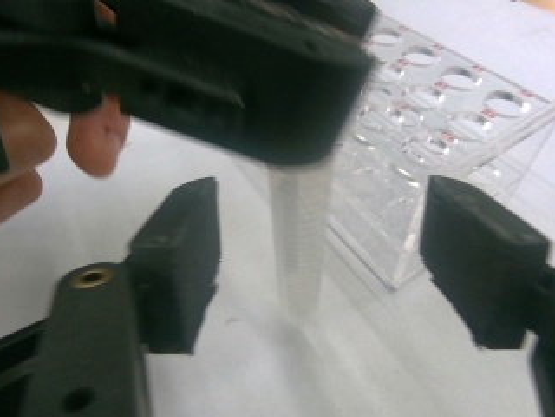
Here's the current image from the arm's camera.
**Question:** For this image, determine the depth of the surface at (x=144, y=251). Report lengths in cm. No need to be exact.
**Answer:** 7 cm

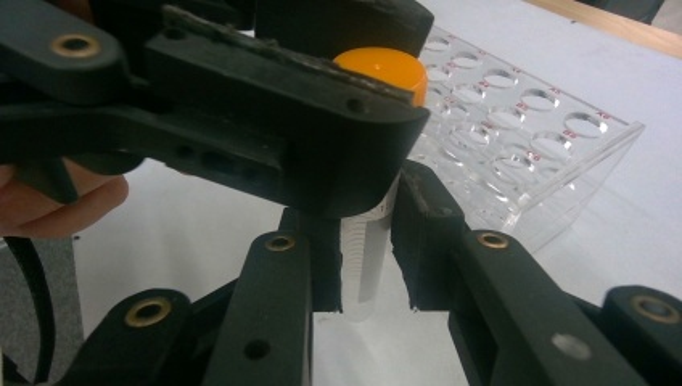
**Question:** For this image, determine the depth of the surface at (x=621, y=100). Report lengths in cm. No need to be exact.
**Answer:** 28 cm

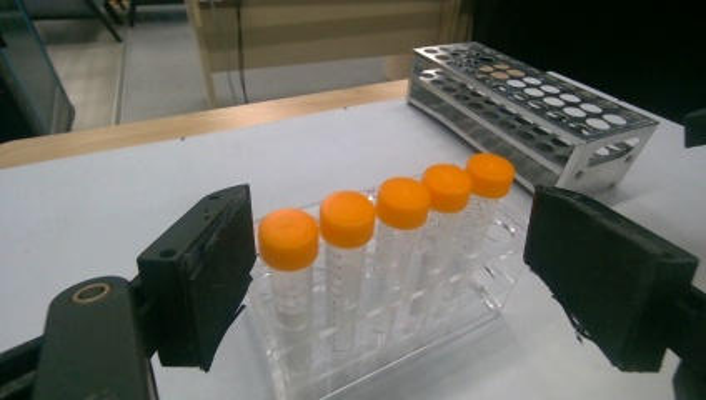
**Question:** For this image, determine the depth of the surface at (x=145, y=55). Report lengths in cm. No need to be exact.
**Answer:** 263 cm

